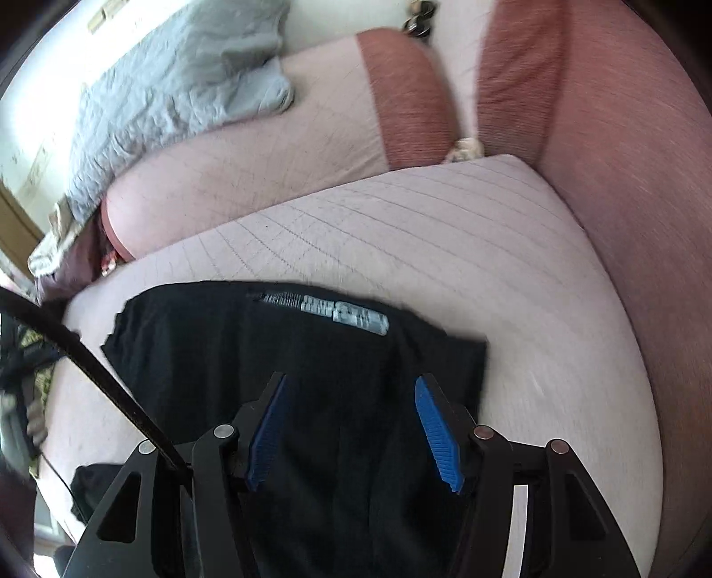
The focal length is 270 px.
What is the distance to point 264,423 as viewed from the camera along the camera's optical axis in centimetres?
8.3

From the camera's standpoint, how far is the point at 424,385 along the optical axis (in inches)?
4.16

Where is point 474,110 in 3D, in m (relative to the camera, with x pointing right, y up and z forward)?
(0.165, 0.263, 0.272)

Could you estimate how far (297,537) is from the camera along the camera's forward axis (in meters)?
0.140

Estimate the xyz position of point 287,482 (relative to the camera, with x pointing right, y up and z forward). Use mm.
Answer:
(-46, -127, 165)

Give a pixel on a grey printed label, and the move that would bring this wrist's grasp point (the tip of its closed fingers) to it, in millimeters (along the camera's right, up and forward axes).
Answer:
(343, 314), offset (-8, 30, 89)

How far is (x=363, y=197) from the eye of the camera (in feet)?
1.061

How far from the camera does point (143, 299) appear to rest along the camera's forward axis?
35.3 cm

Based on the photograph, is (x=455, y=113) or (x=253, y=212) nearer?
(x=455, y=113)

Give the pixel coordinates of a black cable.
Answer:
[103, 383]

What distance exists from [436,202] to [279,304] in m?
0.200

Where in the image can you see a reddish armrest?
[632, 178]

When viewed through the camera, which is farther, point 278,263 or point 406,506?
point 278,263

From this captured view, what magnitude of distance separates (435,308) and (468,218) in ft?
0.373

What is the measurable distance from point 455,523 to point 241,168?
1.564 feet

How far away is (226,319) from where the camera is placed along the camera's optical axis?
0.263 meters

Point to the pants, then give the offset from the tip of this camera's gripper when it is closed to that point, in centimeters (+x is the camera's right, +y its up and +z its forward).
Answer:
(285, 356), offset (-5.5, -0.5, 8.8)

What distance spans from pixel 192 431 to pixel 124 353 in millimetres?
223

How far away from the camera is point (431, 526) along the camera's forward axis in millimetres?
124

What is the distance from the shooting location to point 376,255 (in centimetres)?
26.1
